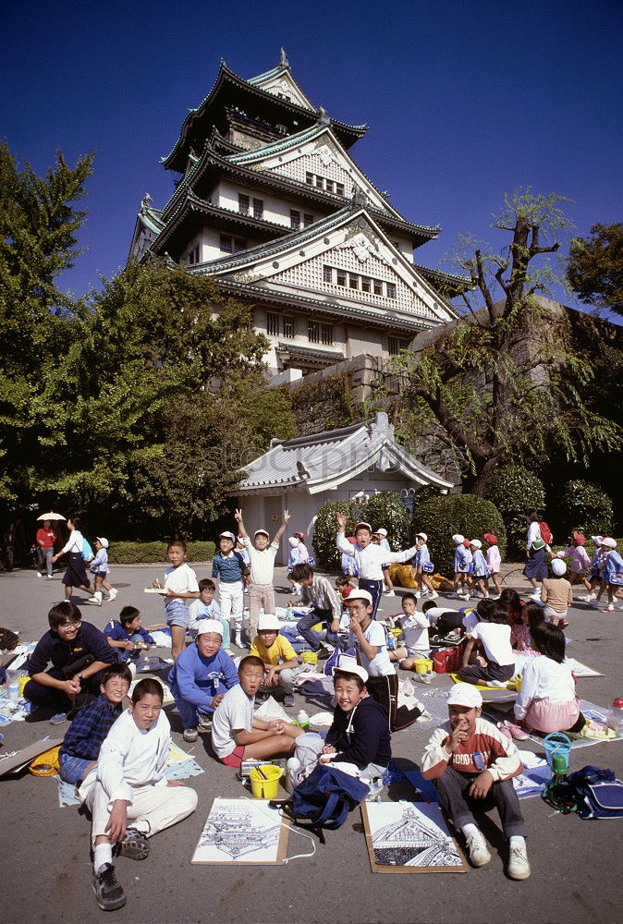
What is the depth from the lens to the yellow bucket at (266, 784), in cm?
408.6
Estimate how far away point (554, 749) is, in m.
4.285
